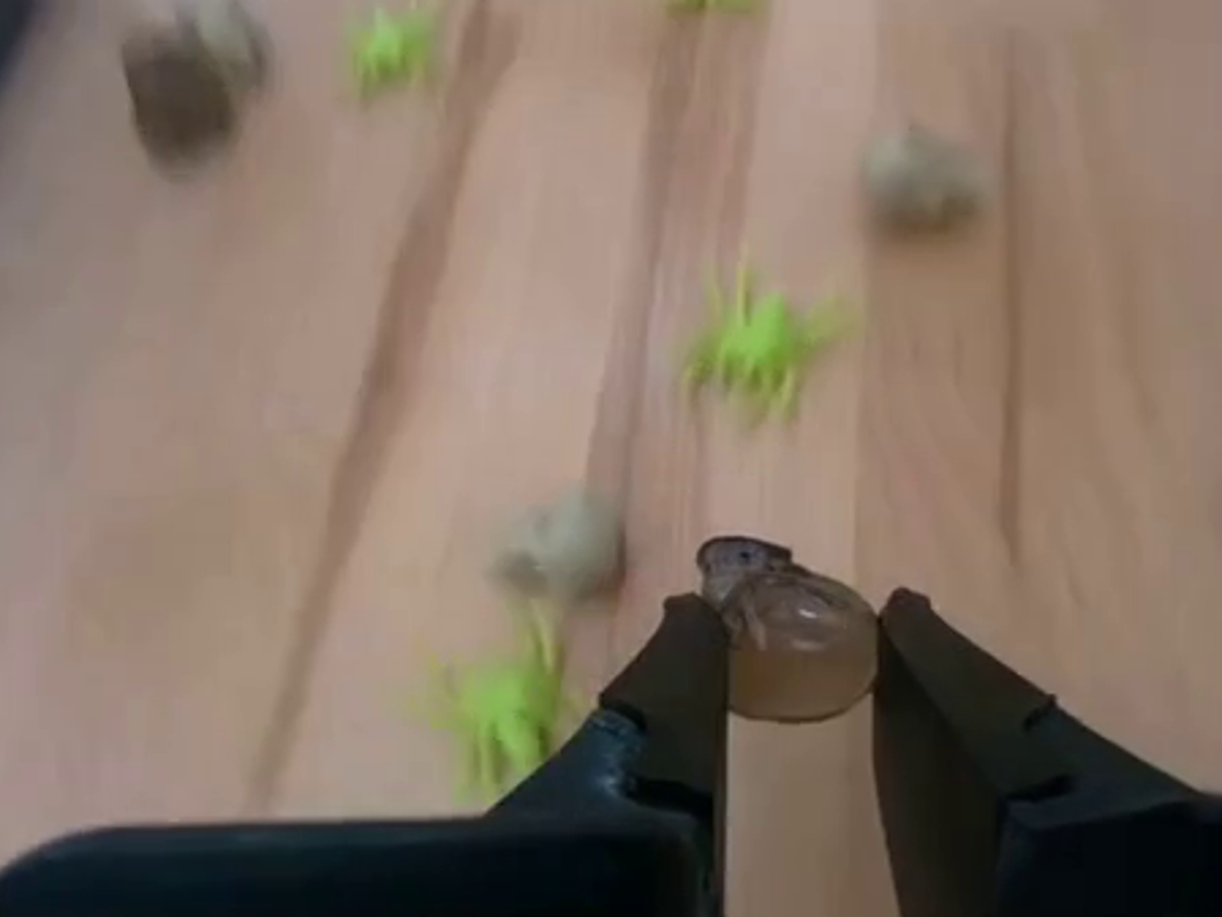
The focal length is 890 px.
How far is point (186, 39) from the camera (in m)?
0.198
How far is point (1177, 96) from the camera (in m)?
0.168
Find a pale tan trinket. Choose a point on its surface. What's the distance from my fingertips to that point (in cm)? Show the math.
Where the fingertips would meet: at (779, 651), depth ≈ 11.0 cm
Pale tan trinket: at (790, 640), depth ≈ 10.0 cm
Forward = object depth - fingertip depth = 10.0 - 11.0 = -1.0 cm
Right of the fingertips ≈ 0.0 cm
Down from the fingertips ≈ -0.3 cm
Distance = sqrt(forward^2 + right^2 + down^2) = sqrt((-1.0)^2 + 0.0^2 + (-0.3)^2) = 1.0 cm
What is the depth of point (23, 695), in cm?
15.3
